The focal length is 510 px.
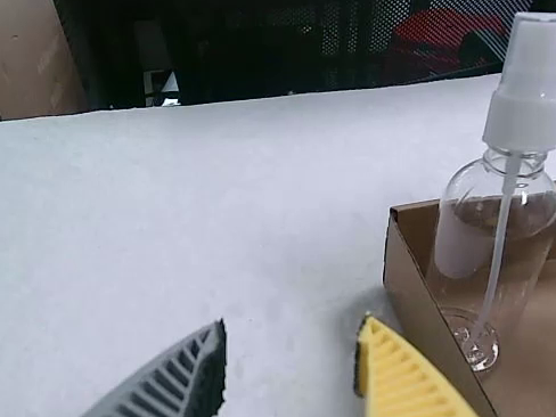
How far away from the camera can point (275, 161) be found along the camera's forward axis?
39.7 centimetres

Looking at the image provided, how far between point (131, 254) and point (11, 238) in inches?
3.54

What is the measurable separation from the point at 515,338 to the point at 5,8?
129.2 centimetres

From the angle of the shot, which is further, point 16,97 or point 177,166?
point 16,97

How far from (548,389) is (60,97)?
1425 mm

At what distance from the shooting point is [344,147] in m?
0.41

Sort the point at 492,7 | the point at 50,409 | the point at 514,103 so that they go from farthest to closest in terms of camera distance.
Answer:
the point at 492,7
the point at 50,409
the point at 514,103

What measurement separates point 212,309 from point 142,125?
0.768 ft

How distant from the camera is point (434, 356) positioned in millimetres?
215

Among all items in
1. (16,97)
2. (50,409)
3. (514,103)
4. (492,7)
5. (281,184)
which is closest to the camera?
(514,103)

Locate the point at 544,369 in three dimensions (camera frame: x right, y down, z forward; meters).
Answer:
(0.124, 0.075, 0.241)

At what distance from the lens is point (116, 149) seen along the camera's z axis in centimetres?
42.8

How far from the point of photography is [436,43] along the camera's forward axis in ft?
2.23

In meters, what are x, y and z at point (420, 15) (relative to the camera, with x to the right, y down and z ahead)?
(0.177, -0.239, 0.656)

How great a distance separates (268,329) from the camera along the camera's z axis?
26.7 centimetres

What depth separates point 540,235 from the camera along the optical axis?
0.19m

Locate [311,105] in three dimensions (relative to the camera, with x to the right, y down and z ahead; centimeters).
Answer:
(3.0, -9.2, 46.4)

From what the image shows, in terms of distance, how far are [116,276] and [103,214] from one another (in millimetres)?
67

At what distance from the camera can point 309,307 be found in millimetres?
278

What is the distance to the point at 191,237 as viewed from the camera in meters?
0.33

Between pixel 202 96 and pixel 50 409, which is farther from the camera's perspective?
pixel 202 96

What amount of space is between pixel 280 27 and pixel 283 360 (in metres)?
0.52
